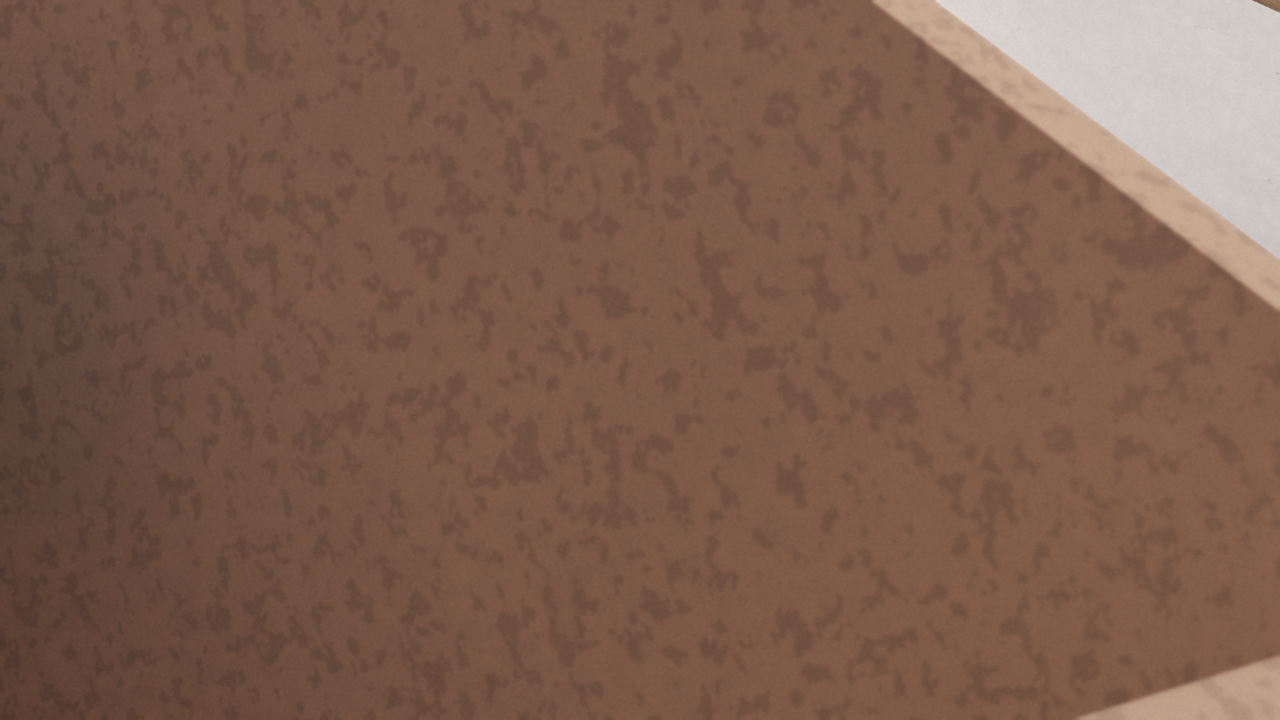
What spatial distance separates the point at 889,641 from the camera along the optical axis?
0.405 meters

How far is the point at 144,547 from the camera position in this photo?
485 mm

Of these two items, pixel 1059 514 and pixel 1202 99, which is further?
pixel 1202 99

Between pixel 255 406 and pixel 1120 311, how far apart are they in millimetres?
126

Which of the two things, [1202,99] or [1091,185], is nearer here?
[1091,185]

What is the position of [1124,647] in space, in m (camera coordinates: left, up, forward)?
(-0.046, -0.027, 0.384)

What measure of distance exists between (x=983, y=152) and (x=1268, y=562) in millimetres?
49

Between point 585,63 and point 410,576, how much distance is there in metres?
0.065

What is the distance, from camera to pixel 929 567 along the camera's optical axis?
0.400m

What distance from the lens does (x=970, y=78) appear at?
15.29 inches

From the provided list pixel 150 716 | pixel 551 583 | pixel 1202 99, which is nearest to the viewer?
pixel 551 583

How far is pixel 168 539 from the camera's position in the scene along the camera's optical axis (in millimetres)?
482

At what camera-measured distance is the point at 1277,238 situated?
816 mm

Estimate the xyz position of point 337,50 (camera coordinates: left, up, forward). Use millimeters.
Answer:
(33, 34, 450)

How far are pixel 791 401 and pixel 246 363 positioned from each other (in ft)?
0.275

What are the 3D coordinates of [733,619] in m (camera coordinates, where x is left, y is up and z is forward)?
(-0.010, -0.027, 0.419)

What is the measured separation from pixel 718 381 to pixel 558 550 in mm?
32

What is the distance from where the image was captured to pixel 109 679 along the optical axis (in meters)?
0.493

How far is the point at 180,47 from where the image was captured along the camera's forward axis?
46.9 cm

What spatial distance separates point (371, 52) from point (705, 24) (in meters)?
0.050

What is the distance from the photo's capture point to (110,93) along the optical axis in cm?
47.9

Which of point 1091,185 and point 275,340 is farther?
point 275,340

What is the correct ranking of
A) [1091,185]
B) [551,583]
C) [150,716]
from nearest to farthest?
[1091,185]
[551,583]
[150,716]
